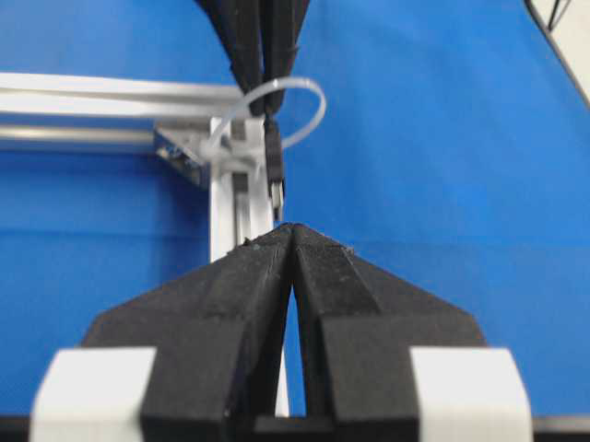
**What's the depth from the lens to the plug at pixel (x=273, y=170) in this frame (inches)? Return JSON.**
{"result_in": 9.7}

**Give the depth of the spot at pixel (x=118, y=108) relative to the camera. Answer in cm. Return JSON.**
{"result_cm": 31.3}

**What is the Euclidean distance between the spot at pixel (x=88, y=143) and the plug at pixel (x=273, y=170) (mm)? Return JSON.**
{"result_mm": 129}

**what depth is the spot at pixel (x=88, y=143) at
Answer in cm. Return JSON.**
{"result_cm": 32.1}

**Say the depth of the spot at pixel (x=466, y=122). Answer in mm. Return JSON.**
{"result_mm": 396}

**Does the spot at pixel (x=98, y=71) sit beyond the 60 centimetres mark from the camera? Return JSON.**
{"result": false}

